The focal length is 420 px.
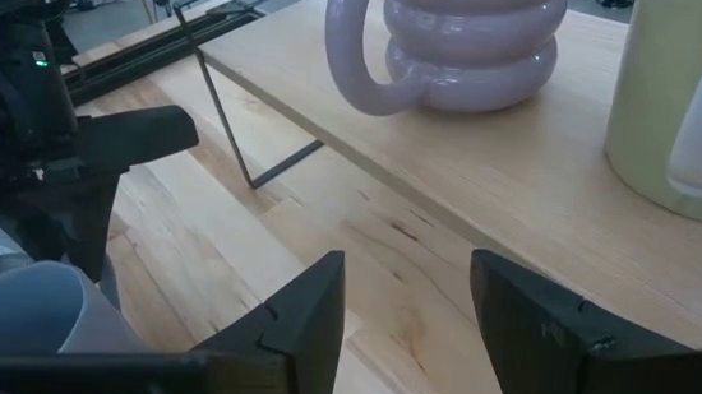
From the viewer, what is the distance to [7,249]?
1.223ft

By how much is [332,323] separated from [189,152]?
1.429 ft

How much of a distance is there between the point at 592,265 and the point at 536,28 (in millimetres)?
106

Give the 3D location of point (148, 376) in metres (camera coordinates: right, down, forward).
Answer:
(-0.017, 0.016, 0.037)

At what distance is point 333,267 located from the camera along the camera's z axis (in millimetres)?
95

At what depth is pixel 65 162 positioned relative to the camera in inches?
9.61

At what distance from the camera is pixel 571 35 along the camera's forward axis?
259mm

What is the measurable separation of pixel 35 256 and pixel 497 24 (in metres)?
0.299

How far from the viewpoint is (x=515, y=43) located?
182 mm

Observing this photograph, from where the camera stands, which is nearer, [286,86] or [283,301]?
[283,301]

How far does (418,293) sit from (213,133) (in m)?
0.317

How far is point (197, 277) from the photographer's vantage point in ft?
1.160

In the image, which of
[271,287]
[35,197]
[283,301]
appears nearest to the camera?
[283,301]

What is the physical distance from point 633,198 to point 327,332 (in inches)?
5.82

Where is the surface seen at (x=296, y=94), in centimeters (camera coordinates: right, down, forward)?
(-3.2, -6.2, 25.2)

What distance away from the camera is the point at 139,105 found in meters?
0.567

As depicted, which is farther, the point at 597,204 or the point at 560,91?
the point at 560,91

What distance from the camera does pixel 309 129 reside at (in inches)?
9.47

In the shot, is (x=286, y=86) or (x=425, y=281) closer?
(x=286, y=86)

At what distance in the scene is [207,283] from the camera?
1.142 ft

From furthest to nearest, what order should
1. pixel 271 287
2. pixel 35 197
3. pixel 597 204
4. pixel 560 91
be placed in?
pixel 271 287 → pixel 35 197 → pixel 560 91 → pixel 597 204

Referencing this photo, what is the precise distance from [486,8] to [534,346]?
14.8 centimetres

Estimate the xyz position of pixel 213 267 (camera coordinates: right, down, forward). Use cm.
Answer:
(-11.6, 6.0, 35.9)
